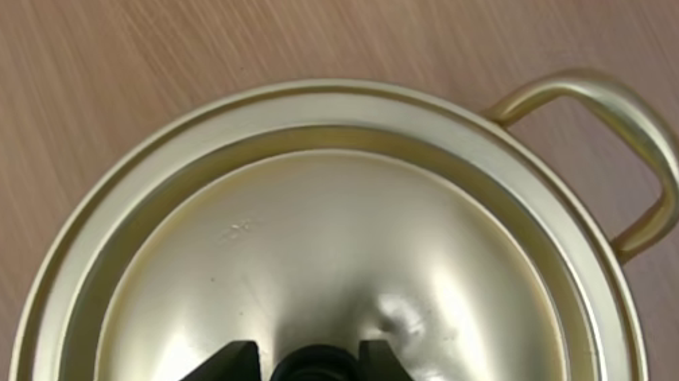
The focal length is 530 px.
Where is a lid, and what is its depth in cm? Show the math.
Position in the image: (310, 212)
Edge pixels: (49, 254), (639, 327)
Apparent size = √((639 - 49)² + (327 - 254)²) = 594 px
True size ≈ 15.5 cm
Depth = focal length · true size / apparent size = 530 · 15.5 / 594 = 13.8 cm
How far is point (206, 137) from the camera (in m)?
0.139
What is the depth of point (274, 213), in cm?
14.5
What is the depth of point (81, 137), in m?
0.214
